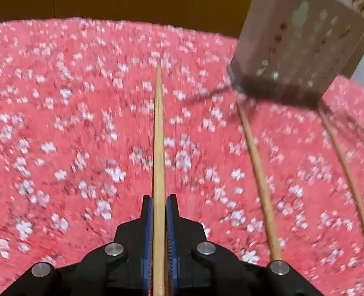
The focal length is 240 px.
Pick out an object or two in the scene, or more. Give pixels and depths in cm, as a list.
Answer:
- pale chopstick [158,143]: 15.4 cm
- pink floral worktop [6,143]: 15.0 cm
- perforated holder [299,46]: 20.9 cm

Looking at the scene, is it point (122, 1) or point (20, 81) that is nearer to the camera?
point (20, 81)

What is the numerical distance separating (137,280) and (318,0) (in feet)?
0.806

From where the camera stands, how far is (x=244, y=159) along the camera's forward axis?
0.640ft

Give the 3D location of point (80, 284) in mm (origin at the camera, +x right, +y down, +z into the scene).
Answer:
(-28, 39, 55)

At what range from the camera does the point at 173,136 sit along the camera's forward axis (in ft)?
0.636

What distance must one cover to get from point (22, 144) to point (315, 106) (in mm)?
335

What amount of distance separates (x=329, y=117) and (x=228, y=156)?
190 millimetres

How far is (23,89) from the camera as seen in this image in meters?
0.190

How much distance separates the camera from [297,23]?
0.186 m

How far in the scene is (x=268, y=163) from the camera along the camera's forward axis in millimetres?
198

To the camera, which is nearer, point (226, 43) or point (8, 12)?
point (226, 43)

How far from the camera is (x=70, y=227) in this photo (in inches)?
5.03

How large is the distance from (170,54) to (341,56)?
0.689 feet

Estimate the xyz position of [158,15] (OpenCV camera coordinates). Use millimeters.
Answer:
(-119, -752, 1202)

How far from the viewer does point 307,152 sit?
8.66 inches

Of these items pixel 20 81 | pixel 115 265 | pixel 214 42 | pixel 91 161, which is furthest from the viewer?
pixel 214 42

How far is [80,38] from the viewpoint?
265 mm
